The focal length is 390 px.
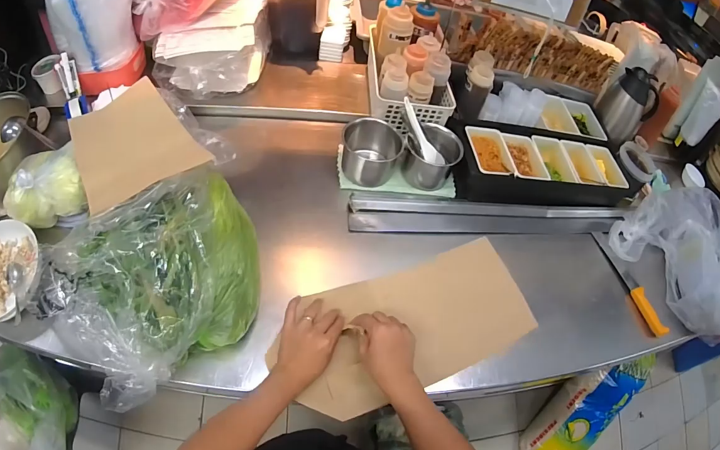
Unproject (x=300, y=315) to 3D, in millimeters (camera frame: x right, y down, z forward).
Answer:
(-81, 129, 534)

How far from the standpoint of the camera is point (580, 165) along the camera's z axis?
85.6 centimetres

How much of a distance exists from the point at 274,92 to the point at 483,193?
1.764 ft

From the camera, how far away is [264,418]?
412 mm

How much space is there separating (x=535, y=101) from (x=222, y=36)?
70.9cm

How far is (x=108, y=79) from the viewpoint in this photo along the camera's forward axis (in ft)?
2.398

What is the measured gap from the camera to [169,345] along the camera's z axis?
40.5 cm

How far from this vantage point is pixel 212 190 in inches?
23.35

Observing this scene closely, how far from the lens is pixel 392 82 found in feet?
2.360

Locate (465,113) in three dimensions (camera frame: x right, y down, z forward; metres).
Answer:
(0.234, -0.235, 0.794)

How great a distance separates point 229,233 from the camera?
549 mm

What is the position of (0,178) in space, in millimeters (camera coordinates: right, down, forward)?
(-740, -77, 536)

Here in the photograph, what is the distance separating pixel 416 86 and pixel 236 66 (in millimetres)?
391

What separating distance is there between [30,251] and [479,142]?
37.76 inches

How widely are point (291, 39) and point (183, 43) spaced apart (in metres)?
0.337

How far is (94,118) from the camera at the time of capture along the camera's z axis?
0.629 meters

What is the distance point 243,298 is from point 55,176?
0.427m

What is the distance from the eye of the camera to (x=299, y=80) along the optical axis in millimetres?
905
